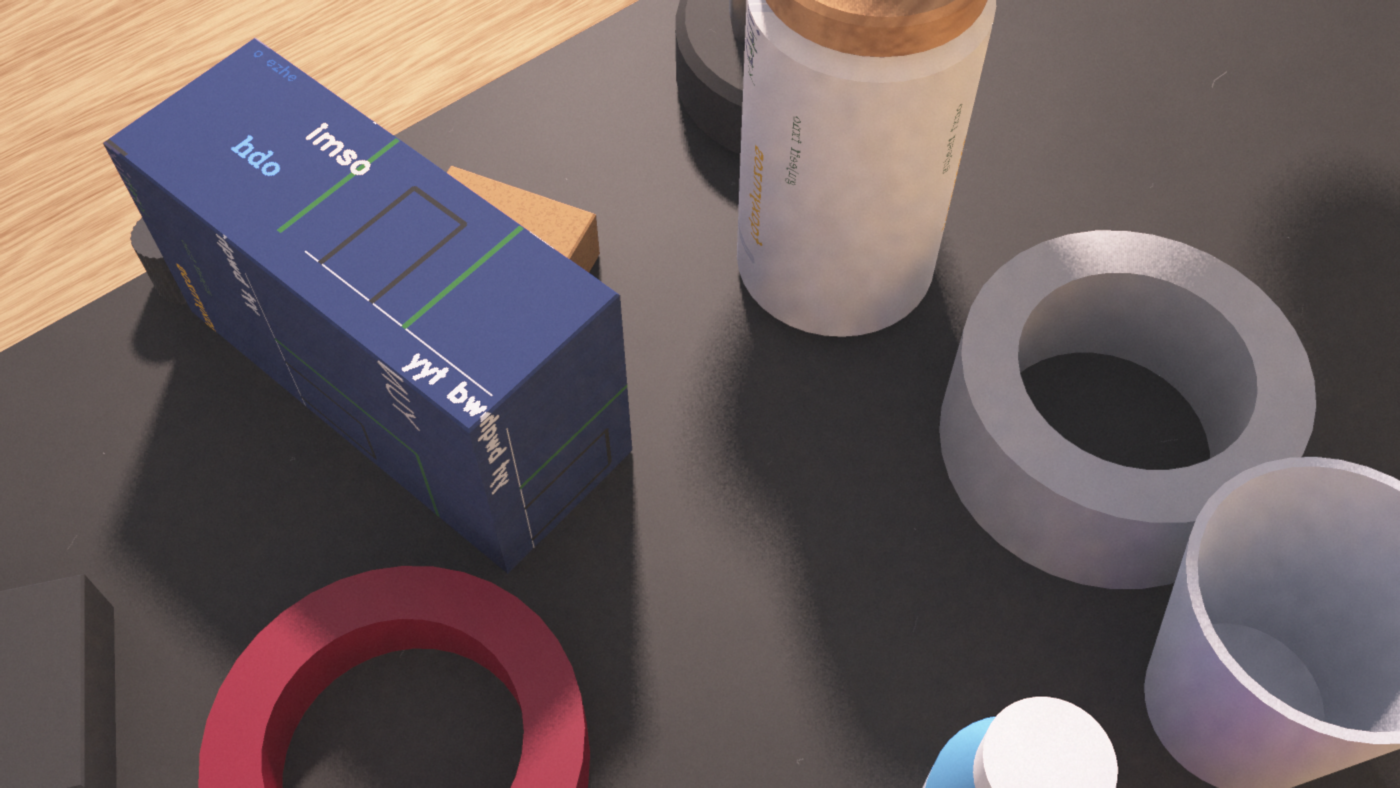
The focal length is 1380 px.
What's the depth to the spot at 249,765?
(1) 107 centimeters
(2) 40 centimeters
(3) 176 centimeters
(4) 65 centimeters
(2) 40 centimeters
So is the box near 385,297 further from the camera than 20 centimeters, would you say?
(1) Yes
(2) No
(1) Yes
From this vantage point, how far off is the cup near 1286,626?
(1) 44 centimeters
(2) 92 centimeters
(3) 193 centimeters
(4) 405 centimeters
(1) 44 centimeters
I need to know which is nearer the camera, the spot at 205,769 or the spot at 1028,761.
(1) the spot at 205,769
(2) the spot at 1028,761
(2) the spot at 1028,761
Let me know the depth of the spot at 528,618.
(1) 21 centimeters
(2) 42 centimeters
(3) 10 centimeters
(2) 42 centimeters
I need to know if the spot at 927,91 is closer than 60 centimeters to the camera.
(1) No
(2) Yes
(2) Yes
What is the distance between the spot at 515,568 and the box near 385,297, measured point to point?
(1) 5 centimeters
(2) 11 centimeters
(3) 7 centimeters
(2) 11 centimeters
